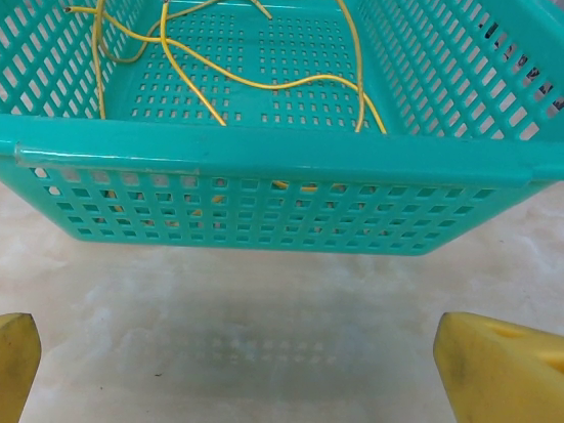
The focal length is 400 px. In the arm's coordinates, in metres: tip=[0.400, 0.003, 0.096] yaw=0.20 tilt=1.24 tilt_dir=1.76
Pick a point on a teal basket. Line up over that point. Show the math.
Teal basket: at (463, 39)
Going straight down, the gripper lands: below the image
Offset right in the image ≈ 0.127 m
Offset up in the image ≈ 0.171 m
Image right, in the arm's axes = (cos(yaw), sin(yaw)) = (cos(0.20), sin(0.20)) = (0.980, 0.199)
Image up, in the arm's axes = (-sin(yaw), cos(yaw)) = (-0.199, 0.980)
Move = offset right · image right + offset up · image up = 0.127 · (0.980, 0.199) + 0.171 · (-0.199, 0.980) = (0.090, 0.193) m
New position = tip + move = (0.400, 0.003) + (0.090, 0.193) = (0.490, 0.196) m
Distance to move = √(0.090² + 0.193²) = 0.213 m
Lined up already (within 0.02 m)? 0.213 ≥ 0.02, so no
